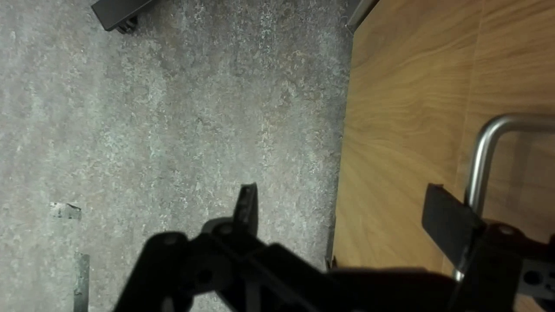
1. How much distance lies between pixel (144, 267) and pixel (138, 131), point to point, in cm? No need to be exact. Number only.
93
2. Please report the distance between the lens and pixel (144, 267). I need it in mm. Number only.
95
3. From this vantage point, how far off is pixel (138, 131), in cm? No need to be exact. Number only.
94
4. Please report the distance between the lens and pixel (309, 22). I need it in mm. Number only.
856
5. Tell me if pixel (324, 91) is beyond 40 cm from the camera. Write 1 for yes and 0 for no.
1
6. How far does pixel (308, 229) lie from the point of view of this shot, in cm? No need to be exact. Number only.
94
